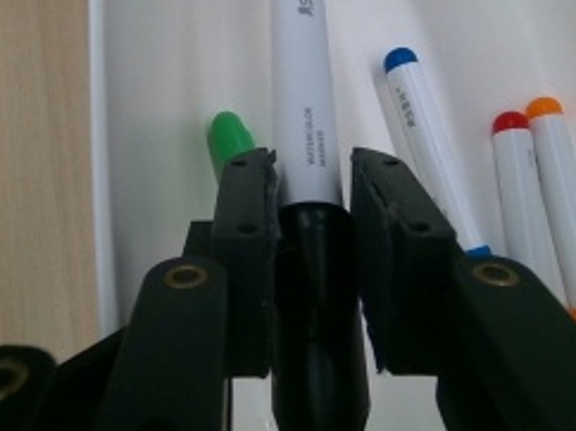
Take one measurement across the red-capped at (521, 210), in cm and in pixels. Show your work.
Physical size ≈ 1.5 cm
Opposite edges: (504, 214), (543, 206)
Size in the image = √((543 - 504)² + (214 - 206)²) = 40 px
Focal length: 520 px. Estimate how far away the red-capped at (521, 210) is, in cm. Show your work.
Distance = focal length · physical size / size in the image = 520 · 1.5 / 40 = 19.5 cm
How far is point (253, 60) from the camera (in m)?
0.232
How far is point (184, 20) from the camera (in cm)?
21.3
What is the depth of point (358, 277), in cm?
8.9
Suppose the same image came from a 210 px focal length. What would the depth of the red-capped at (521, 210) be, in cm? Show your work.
Distance = focal length · physical size / size in the image = 210 · 1.5 / 40 = 7.9 cm
